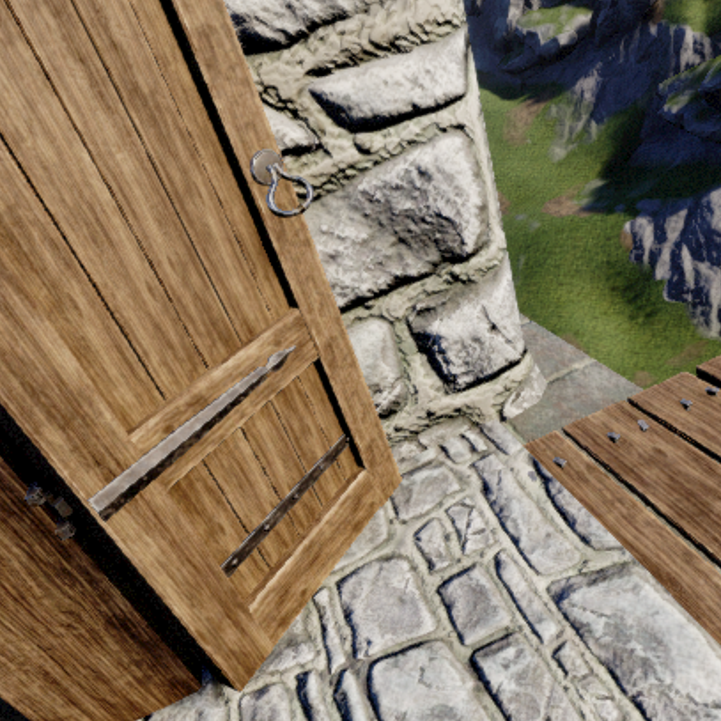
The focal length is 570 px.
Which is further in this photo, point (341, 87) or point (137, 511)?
point (341, 87)

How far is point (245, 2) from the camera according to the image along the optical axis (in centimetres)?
145

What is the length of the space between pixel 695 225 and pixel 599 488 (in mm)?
47835

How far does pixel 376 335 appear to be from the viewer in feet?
5.96

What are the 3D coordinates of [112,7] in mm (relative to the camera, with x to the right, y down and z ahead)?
(-449, -640, 1210)

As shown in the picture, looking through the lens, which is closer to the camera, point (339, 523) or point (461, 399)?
point (339, 523)

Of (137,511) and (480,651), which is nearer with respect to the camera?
(137,511)

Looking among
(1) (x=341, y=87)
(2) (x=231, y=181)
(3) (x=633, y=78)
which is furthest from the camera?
(3) (x=633, y=78)

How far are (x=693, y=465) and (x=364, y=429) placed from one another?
0.99 meters

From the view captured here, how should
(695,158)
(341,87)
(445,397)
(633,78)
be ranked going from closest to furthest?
(341,87) → (445,397) → (695,158) → (633,78)

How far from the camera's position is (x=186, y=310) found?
1323 mm

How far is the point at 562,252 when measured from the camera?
47.7m

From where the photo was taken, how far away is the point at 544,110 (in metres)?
64.1

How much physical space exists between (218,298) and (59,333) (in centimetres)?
37

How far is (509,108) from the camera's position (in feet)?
219

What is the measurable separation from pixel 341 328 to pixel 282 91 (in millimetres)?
598

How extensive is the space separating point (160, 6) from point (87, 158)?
367 mm

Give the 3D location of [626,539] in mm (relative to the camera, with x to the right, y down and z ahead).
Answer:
(714, 481, 1405)

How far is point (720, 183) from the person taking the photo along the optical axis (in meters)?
41.5

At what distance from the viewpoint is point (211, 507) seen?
4.49ft

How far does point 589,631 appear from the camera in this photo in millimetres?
1208

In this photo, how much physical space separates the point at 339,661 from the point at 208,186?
1.18 meters

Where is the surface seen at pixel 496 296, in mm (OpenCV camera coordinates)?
(461, -203, 1894)
